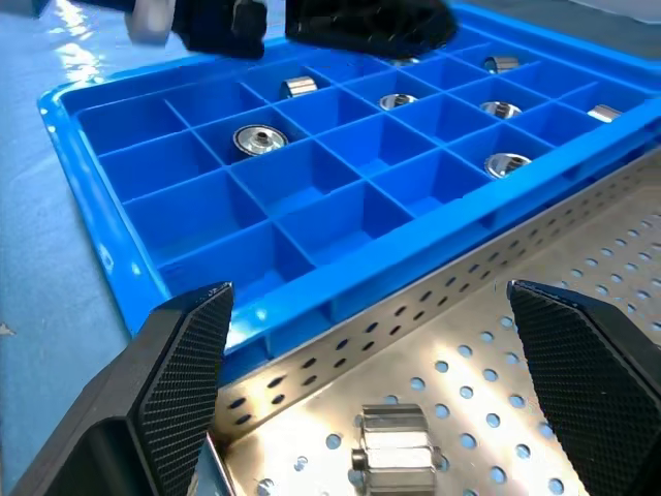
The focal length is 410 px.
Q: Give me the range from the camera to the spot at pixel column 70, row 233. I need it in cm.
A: It's about 24cm away.
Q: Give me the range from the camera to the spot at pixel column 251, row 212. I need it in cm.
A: It's about 22cm away.
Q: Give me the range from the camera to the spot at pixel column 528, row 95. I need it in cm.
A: It's about 30cm away.
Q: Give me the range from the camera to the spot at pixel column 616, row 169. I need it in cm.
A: It's about 25cm away.
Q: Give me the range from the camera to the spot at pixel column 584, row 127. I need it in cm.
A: It's about 27cm away.
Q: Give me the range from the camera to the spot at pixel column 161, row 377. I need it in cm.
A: It's about 6cm away.
